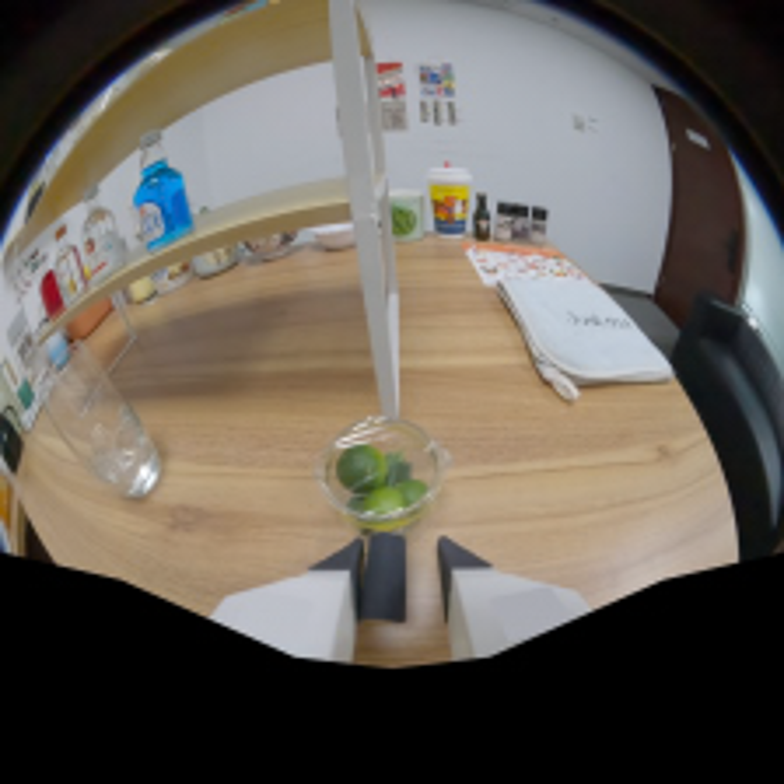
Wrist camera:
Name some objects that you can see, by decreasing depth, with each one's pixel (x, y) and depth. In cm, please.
- small dark bottle: [481, 225]; 50.4 cm
- clear glass bottle: [519, 229]; 49.9 cm
- green lime: [404, 218]; 49.2 cm
- white cloth bag: [575, 337]; 26.1 cm
- wooden shelf: [309, 204]; 12.6 cm

